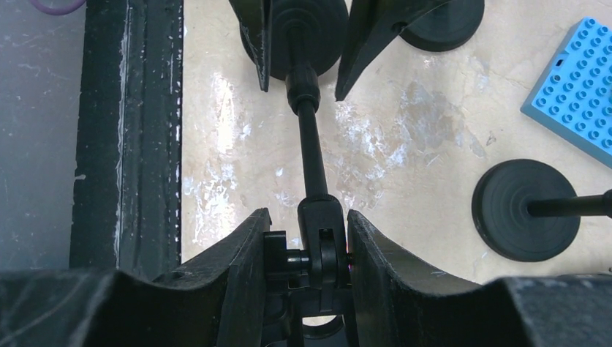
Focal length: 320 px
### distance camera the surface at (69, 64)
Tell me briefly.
Along the camera's viewing axis, the surface at (69, 64) is 364 mm out.

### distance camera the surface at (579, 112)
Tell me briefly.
Along the camera's viewing axis, the surface at (579, 112) is 335 mm out.

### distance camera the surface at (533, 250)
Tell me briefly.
Along the camera's viewing axis, the surface at (533, 250) is 318 mm out.

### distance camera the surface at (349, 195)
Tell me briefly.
Along the camera's viewing axis, the surface at (349, 195) is 345 mm out.

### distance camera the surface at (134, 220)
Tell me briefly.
Along the camera's viewing axis, the surface at (134, 220) is 340 mm out.

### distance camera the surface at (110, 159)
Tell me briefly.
Along the camera's viewing axis, the surface at (110, 159) is 348 mm out.

